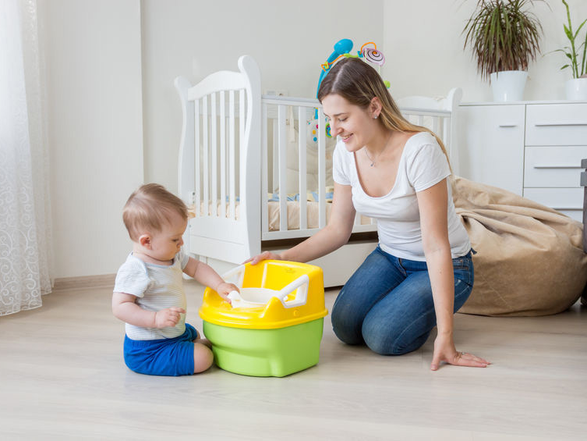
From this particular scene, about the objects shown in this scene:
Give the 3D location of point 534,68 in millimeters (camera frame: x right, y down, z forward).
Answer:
(1372, -866, 3165)

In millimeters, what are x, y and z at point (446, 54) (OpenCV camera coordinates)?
(905, -983, 3302)

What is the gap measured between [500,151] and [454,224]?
1537 millimetres

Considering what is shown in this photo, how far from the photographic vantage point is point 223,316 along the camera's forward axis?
50.4 inches

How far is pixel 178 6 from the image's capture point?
265cm

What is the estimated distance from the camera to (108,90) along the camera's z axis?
241 centimetres

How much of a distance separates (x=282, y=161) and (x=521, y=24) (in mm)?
1697

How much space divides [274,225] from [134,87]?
91cm

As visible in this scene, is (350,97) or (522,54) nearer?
(350,97)

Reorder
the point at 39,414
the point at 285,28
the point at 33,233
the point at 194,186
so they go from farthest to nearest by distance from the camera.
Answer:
the point at 285,28
the point at 194,186
the point at 33,233
the point at 39,414

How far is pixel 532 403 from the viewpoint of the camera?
115 cm

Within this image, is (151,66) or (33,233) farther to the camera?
(151,66)

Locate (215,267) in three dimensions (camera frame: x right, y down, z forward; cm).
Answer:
(-33, 20, 236)

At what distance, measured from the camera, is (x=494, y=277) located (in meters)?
1.84

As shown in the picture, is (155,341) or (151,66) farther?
(151,66)

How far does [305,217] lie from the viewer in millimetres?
2197

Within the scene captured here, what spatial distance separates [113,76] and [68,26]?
0.25 m

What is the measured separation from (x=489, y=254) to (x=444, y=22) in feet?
6.46

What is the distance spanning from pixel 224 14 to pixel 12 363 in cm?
197

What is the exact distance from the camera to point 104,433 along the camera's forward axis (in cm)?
102

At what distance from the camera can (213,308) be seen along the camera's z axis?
4.31ft

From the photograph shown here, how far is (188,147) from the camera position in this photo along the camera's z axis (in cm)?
250

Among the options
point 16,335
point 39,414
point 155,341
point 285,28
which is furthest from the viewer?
point 285,28
